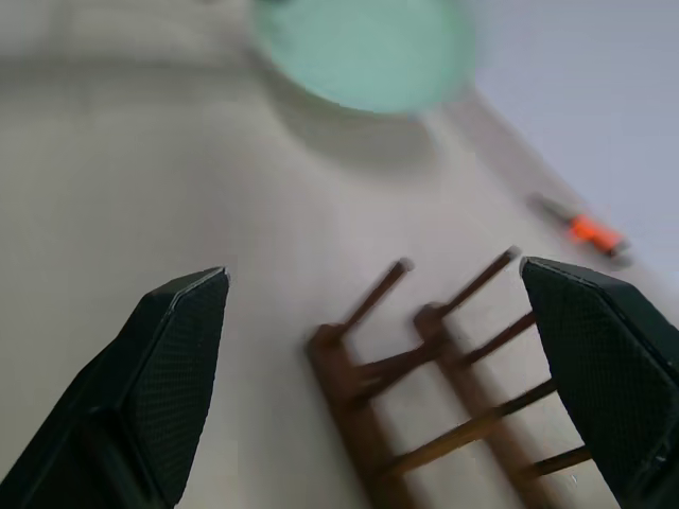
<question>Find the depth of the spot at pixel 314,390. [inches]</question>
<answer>9.6 in, roughly.</answer>
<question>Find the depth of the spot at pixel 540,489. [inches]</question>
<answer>10.3 in, roughly.</answer>
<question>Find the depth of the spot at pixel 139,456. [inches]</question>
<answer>2.3 in, roughly.</answer>
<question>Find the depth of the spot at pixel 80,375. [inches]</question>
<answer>2.4 in, roughly.</answer>
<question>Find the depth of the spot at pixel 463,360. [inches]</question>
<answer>11.6 in, roughly.</answer>
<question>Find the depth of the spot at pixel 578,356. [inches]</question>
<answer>3.1 in, roughly.</answer>
